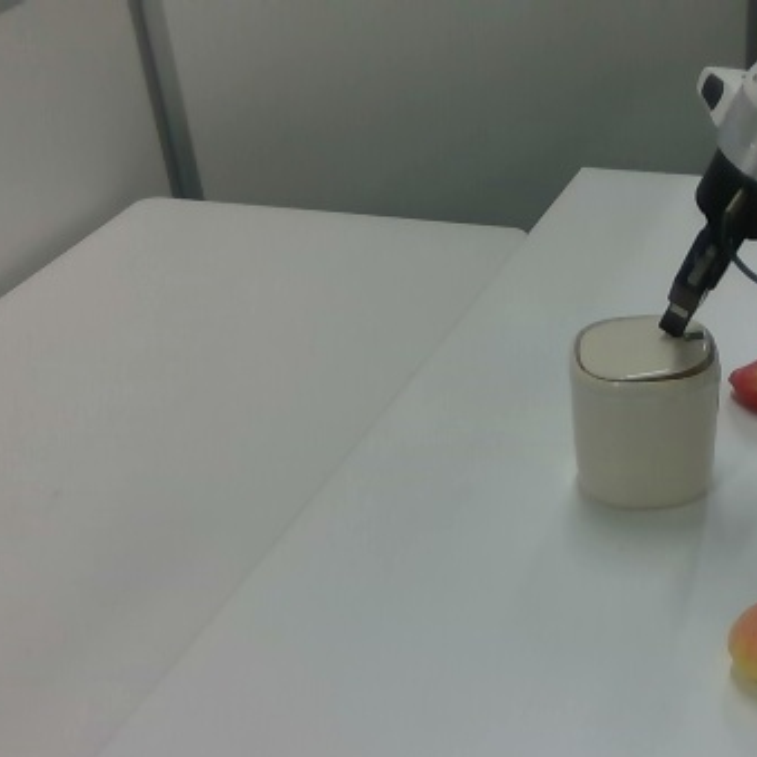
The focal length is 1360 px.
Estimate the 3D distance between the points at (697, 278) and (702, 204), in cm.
5.9
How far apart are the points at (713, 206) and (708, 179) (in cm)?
2.2
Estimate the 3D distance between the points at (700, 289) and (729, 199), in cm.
7.4
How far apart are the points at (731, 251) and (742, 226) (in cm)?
3.9
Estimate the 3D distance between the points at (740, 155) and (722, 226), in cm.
6.4
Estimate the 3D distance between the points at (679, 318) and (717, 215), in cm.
11.9
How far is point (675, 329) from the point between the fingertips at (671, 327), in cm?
1.7
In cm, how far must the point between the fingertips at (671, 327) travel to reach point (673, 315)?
2.4
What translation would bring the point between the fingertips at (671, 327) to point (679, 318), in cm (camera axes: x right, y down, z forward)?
0.5, -0.4, -2.5
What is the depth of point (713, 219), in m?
1.093
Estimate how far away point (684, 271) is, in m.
1.106
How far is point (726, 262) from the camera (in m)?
1.130
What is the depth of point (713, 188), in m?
1.084
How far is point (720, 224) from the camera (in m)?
1.092
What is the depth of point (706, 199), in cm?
109.3
